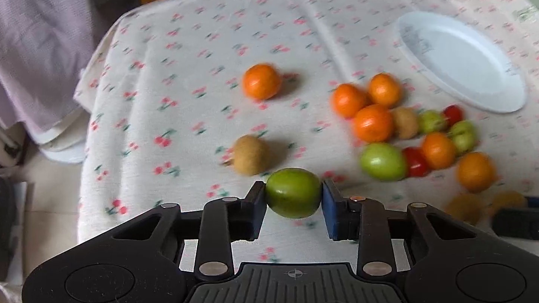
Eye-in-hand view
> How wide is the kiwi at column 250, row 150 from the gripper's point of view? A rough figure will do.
1 inch
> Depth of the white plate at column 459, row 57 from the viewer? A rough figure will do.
13 inches
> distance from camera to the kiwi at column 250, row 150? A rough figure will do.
7 inches
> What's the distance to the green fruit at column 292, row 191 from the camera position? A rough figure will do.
5 inches
